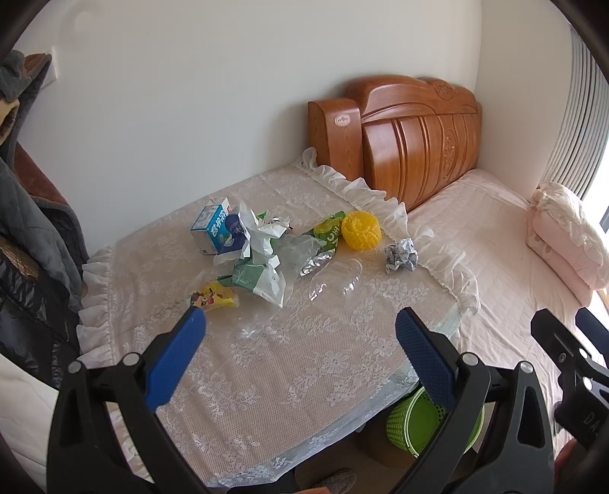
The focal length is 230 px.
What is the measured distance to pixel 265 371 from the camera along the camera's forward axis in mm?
292

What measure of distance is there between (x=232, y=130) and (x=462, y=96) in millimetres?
1240

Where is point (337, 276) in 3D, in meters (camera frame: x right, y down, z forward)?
(0.063, 0.049, 0.399)

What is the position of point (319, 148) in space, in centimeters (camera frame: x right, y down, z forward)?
(5.2, -28.1, 62.1)

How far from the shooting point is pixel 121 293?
1.235 ft

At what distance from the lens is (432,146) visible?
0.820 m

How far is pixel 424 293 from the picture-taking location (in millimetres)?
363

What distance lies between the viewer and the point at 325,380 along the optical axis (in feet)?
0.919

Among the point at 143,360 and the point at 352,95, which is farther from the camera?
the point at 352,95

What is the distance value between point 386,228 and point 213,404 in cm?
44.4

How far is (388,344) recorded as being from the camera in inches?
12.15

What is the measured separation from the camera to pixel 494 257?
787 millimetres

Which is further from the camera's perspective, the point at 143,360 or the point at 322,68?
the point at 322,68

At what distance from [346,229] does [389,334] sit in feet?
0.634

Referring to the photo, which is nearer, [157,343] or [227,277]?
[157,343]

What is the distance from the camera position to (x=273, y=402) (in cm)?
26.0

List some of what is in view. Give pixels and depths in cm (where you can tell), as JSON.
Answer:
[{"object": "yellow foam net", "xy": [361, 230]}, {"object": "crumpled paper ball", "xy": [402, 255], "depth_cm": 37.0}, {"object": "yellow snack wrapper", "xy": [213, 298], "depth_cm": 31.8}, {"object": "clear plastic bottle", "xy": [339, 279]}, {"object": "blue milk carton", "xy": [213, 230], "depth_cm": 41.3}, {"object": "lace-covered table", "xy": [267, 365]}]

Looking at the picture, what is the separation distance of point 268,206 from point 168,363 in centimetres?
48.9
